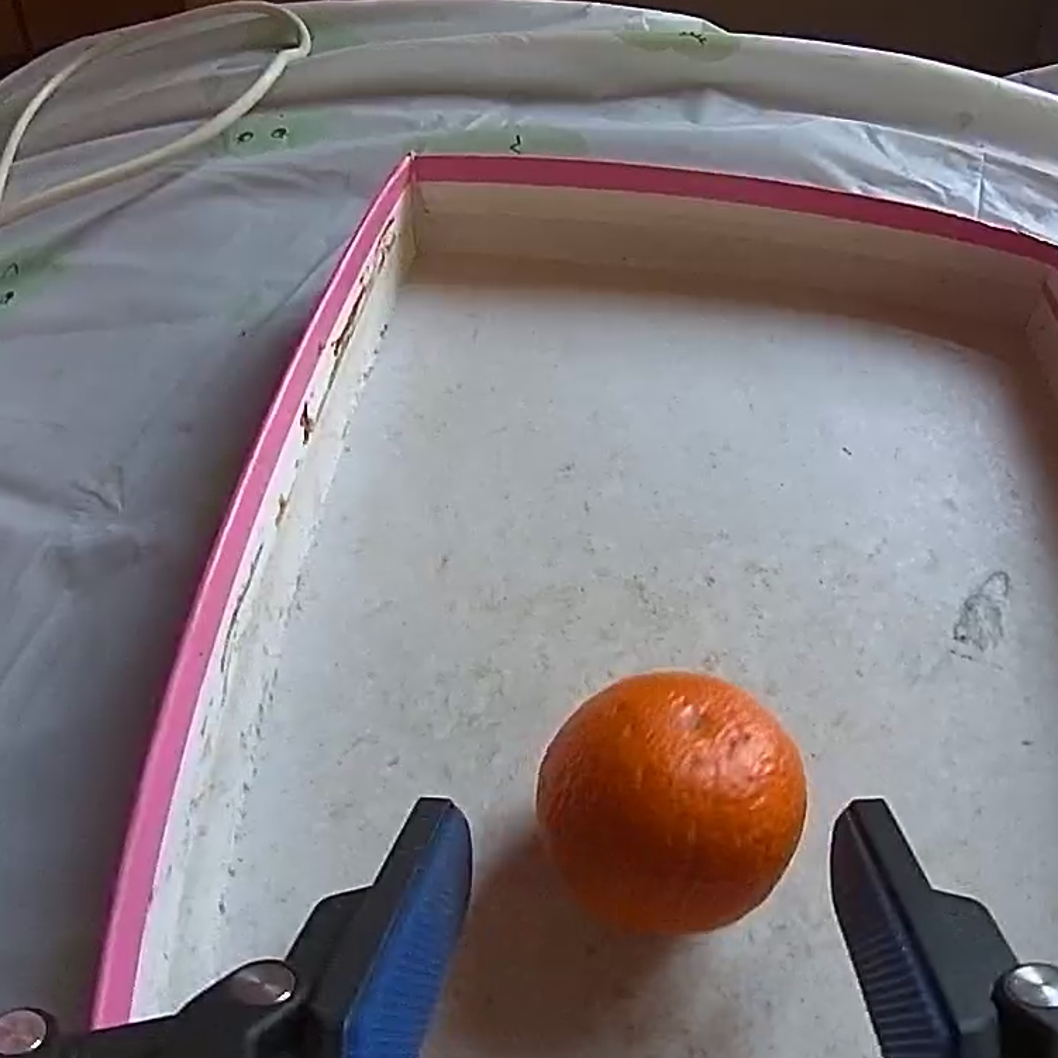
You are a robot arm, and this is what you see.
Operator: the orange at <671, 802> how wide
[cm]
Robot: 3.8 centimetres
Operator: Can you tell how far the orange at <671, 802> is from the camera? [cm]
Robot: 10.9 centimetres
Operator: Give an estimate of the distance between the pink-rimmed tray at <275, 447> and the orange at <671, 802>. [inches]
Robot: 3.9 inches
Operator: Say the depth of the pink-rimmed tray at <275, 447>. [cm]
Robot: 14.9 centimetres
